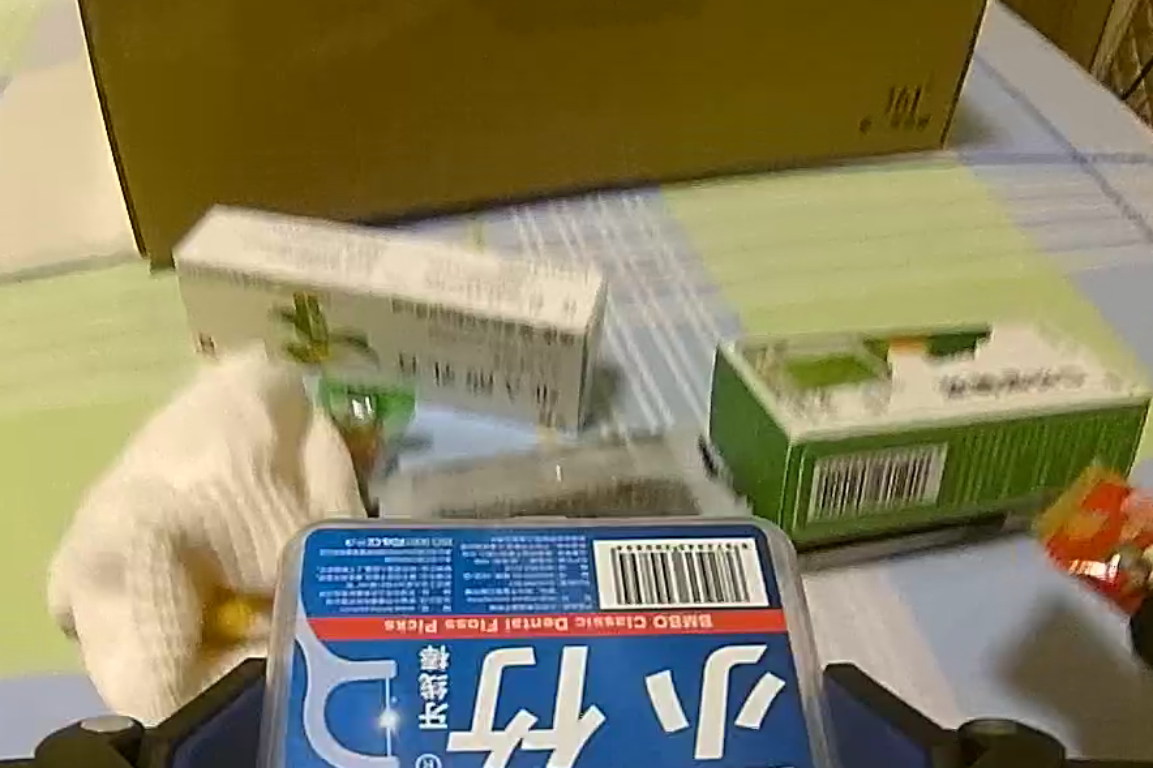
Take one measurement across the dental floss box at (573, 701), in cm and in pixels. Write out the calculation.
Real size ≈ 7.7 cm
Edge pixels: (265, 704), (825, 699)
Size in the image = √((825 - 265)² + (704 - 699)²) = 560 px
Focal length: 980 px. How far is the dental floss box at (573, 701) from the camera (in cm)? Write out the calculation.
Depth = focal length × real size / size in the image = 980 × 7.7 / 560 = 13.5 cm
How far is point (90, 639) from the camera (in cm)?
17.7
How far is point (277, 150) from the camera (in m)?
0.302
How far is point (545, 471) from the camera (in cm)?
23.6
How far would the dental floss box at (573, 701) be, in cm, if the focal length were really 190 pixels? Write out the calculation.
Depth = focal length × real size / size in the image = 190 × 7.7 / 560 = 2.6 cm
